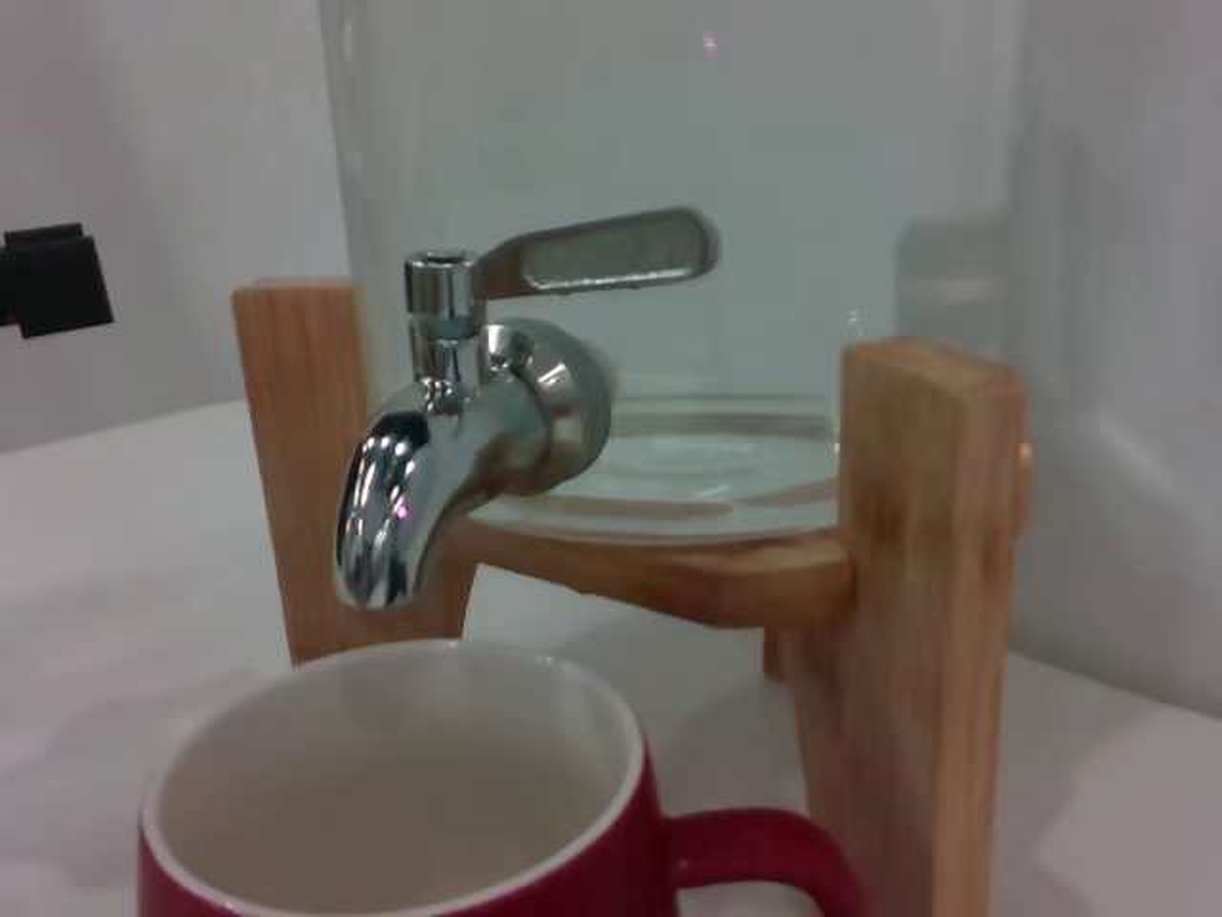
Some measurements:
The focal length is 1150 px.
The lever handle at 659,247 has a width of 1.0 cm.
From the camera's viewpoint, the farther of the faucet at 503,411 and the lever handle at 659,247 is the faucet.
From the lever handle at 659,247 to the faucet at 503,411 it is 4.7 cm.
